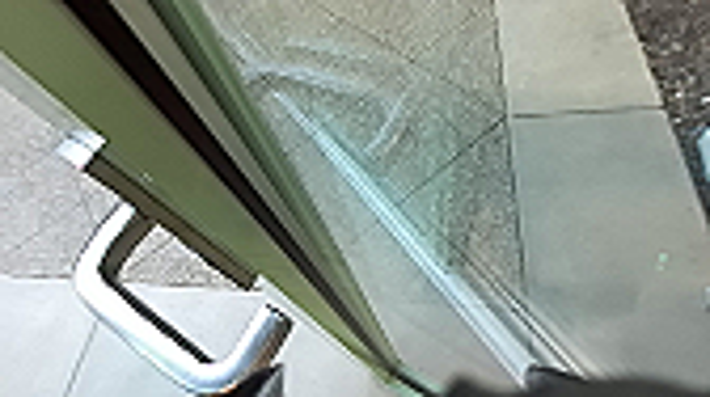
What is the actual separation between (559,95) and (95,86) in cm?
151.9

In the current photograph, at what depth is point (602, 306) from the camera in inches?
41.30

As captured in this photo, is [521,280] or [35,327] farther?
[35,327]

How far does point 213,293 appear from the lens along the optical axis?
4.430 ft

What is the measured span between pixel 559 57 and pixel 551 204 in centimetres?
61.7

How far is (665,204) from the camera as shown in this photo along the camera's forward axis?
3.681ft

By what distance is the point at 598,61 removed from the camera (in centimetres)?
139.8

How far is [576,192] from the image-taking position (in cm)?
120.7

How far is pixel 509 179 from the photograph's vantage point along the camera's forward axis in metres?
1.273

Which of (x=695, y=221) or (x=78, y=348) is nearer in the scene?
(x=695, y=221)

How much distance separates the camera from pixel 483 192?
1.267 m

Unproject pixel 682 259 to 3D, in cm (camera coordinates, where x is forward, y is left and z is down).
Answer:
(104.6, -90.4, 16.9)

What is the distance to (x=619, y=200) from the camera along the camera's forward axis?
116.6 cm

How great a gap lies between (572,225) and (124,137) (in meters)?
1.267

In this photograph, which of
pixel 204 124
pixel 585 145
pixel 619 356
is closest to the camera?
pixel 204 124

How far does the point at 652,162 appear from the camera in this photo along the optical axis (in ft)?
3.888

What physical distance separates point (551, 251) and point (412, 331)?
1.589 feet

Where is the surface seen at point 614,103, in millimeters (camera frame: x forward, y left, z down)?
(1306, -896, -327)

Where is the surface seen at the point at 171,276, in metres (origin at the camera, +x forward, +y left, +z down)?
(1.415, 0.676, 0.291)

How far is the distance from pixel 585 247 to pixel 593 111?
50.1cm

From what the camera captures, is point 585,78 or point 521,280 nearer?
point 521,280

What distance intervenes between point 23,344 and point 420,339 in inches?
55.13

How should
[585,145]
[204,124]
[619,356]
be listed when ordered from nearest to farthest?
[204,124] → [619,356] → [585,145]
